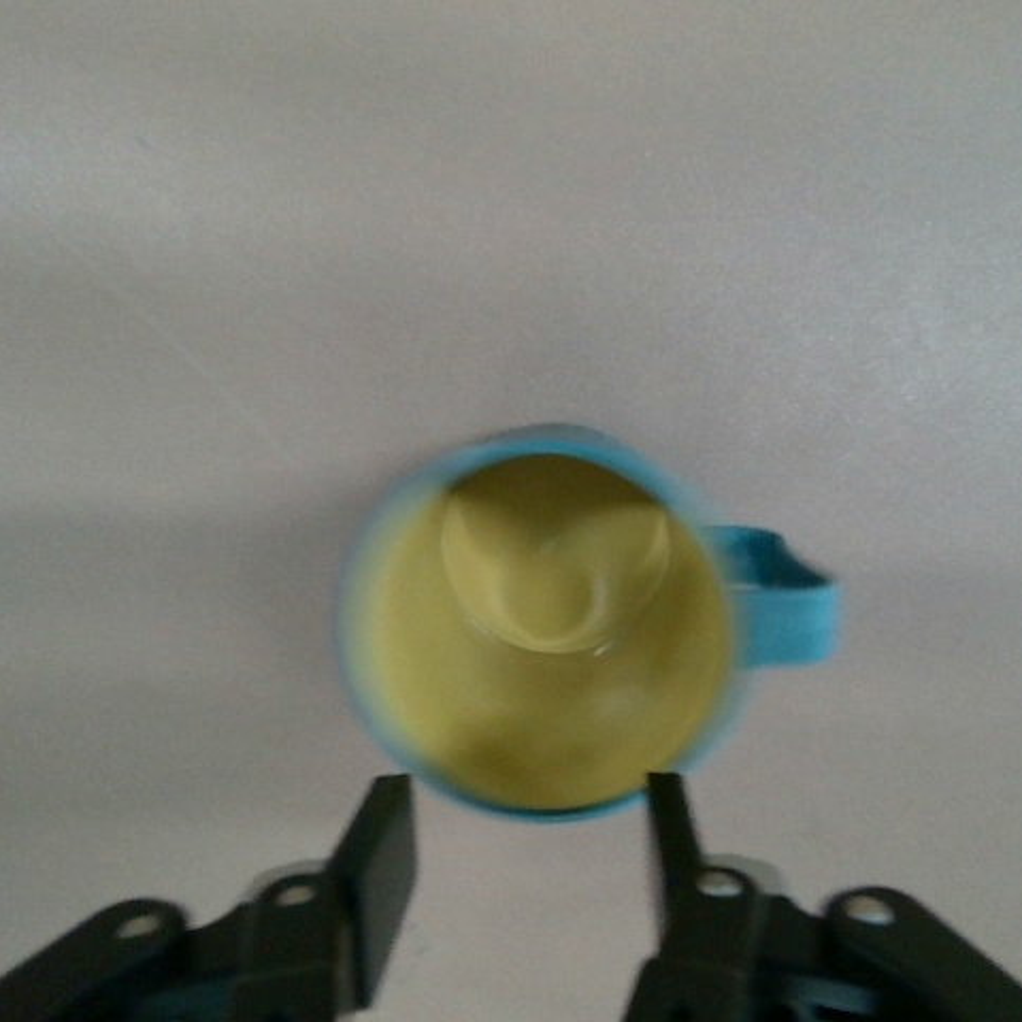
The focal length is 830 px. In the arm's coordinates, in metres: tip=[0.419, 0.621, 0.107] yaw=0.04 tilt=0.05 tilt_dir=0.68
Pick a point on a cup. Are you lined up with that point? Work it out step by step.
Cup: at (550, 629)
Where the gripper would land: (531, 713)
Error right in the image ≈ 0.006 m
Error up in the image ≈ 0.019 m
Image right, in the arm's axes = (cos(yaw), sin(yaw)) = (cos(0.04), sin(0.04)) = (0.999, 0.040)
Image up, in the arm's axes = (-sin(yaw), cos(yaw)) = (-0.040, 0.999)
Move = error right · image right + error up · image up = 0.006 · (0.999, 0.040) + 0.019 · (-0.040, 0.999) = (0.005, 0.019) m
Goal = tip + move = (0.419, 0.621) + (0.005, 0.019) = (0.424, 0.640) m
Distance to move = √(0.005² + 0.019²) = 0.01965 m
Lined up (within 0.02 m)? 0.01965 < 0.02, so yes
